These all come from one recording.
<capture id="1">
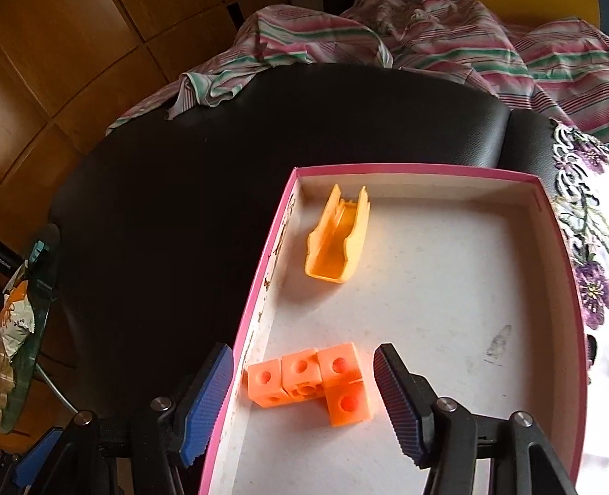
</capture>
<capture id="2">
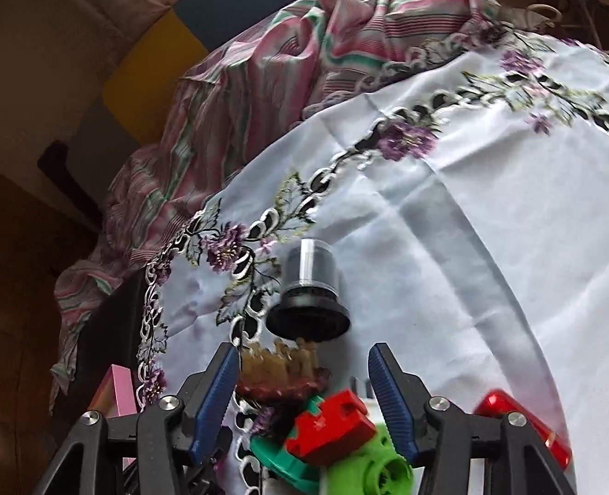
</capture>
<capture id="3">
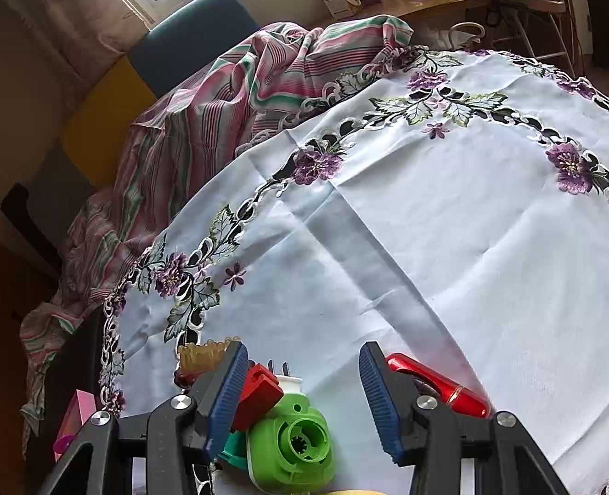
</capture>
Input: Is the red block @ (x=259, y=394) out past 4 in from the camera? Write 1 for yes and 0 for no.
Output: 1
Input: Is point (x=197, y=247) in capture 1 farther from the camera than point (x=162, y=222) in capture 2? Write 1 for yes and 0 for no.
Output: 0
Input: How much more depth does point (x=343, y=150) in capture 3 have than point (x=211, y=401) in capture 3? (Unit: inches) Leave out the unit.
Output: 9
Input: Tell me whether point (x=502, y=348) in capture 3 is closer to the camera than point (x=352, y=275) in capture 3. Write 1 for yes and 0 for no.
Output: 1
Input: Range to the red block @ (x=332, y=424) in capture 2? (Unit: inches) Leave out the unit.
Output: 5
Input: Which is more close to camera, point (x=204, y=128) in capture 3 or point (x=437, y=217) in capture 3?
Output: point (x=437, y=217) in capture 3
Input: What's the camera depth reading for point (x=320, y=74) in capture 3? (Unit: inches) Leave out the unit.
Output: 15
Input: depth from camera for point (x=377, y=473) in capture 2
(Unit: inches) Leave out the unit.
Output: 4
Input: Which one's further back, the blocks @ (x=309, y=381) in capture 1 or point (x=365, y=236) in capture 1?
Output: point (x=365, y=236) in capture 1
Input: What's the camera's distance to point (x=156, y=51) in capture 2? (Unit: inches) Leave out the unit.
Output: 24
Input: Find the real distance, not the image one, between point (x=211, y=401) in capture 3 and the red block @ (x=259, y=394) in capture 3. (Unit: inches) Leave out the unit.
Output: 3
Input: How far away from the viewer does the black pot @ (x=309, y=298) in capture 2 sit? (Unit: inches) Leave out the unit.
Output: 7
